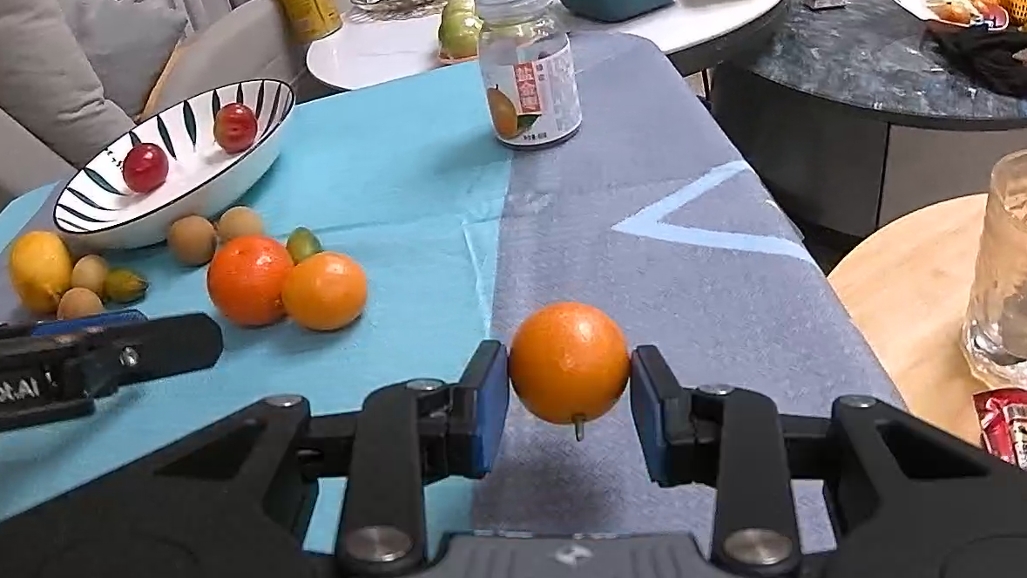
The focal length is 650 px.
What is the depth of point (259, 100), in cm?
41.6
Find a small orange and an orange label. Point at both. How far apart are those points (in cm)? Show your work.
Small orange: at (570, 363), depth: about 13.6 cm
Orange label: at (527, 71), depth: about 31.5 cm
Offset in the image plane: about 10.1 cm
Depth offset = 31.5 - 13.6 = 17.9 cm
Total distance = sqrt(offset in the image plane^2 + depth offset^2) = sqrt(10.1^2 + 17.9^2) = 20.6 cm
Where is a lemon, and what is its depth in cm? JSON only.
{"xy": [38, 271], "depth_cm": 26.7}
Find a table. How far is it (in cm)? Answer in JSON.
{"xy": [648, 233], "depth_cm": 26.5}
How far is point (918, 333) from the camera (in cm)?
32.6
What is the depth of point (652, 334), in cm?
21.8
